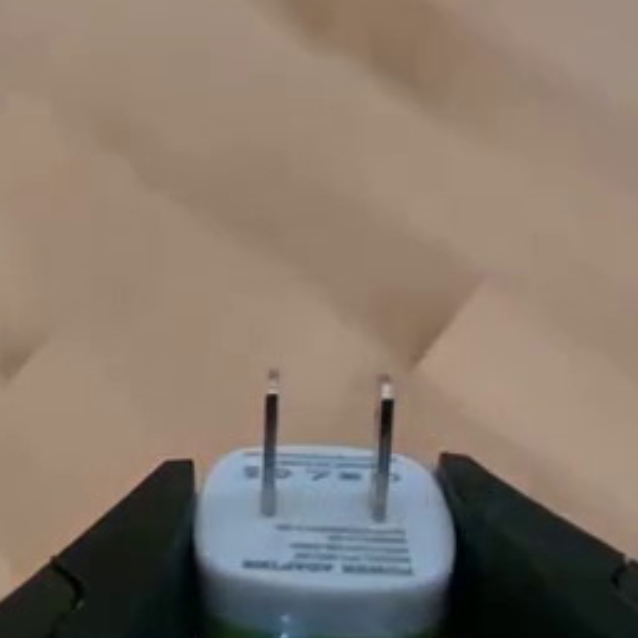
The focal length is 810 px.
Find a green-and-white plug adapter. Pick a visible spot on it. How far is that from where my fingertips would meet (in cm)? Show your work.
Where the fingertips would meet: pixel (324, 496), depth ≈ 10.9 cm
Green-and-white plug adapter: pixel (325, 529), depth ≈ 8.9 cm
Ahead = object depth − fingertip depth = 8.9 − 10.9 = -2.0 cm
Right of the fingertips ≈ -0.2 cm
Down from the fingertips ≈ 0.0 cm
Distance = √(ahead² + right² + down²) = √((-2.0)² + (-0.2)² + 0.0²) = 2.0 cm
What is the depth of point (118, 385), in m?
0.298
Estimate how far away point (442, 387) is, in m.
0.290
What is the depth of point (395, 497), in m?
0.094
